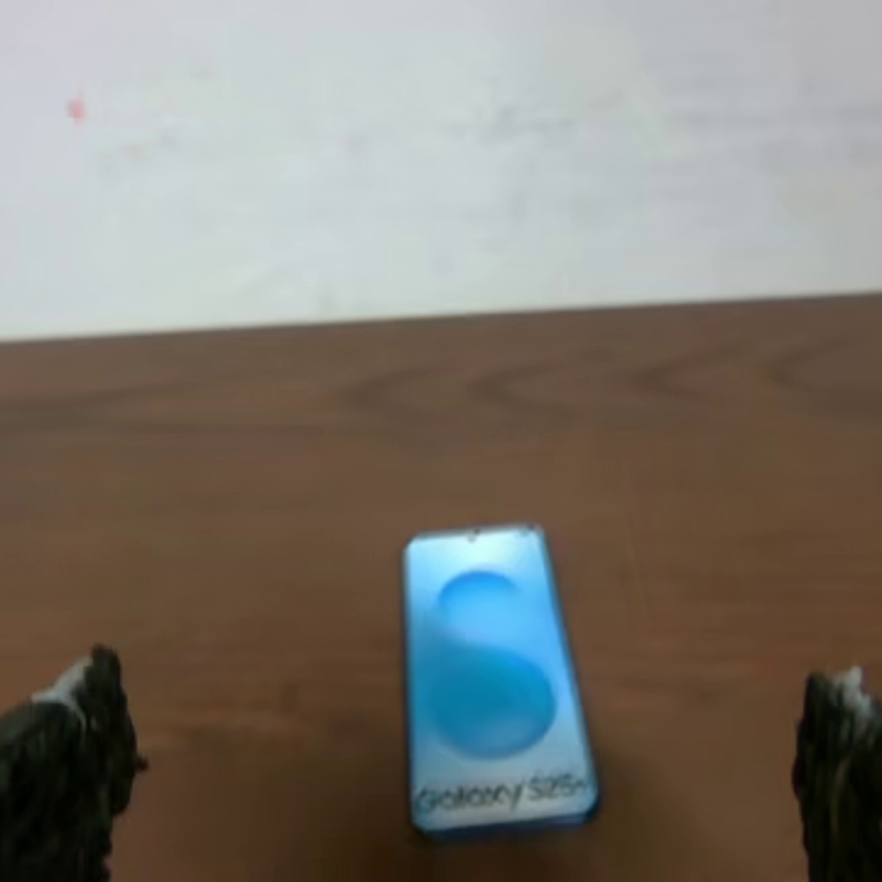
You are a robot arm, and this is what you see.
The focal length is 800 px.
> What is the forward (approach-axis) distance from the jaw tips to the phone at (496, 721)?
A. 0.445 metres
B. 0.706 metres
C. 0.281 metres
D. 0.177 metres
D.
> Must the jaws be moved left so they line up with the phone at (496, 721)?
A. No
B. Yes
A.
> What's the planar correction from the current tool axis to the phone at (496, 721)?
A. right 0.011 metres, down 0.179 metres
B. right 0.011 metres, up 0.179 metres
A.
